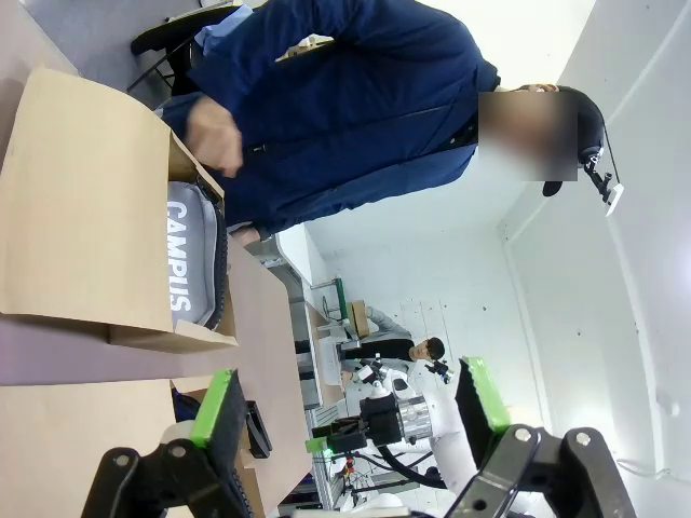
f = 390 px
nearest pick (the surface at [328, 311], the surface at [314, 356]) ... The surface at [314, 356]
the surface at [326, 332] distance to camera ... 2.28 metres
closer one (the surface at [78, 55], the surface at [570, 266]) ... The surface at [78, 55]
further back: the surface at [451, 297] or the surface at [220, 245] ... The surface at [451, 297]
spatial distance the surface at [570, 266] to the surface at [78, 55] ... 3.18 metres
